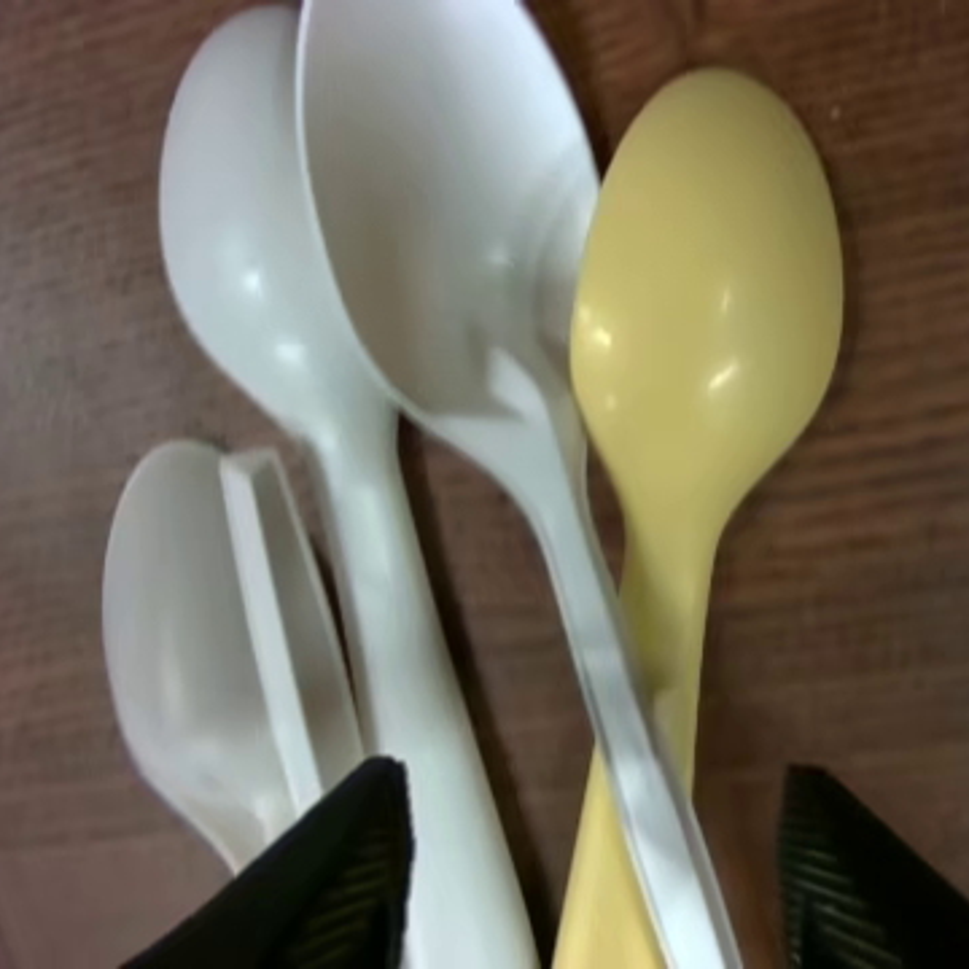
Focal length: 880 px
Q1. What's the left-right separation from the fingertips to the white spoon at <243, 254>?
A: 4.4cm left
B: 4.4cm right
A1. A

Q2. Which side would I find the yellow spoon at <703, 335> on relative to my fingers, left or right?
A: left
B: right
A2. B

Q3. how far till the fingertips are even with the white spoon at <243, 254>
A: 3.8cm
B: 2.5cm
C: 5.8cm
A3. A

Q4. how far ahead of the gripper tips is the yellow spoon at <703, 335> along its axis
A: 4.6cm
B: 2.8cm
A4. B

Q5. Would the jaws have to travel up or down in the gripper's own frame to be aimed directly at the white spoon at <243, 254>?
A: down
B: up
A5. B

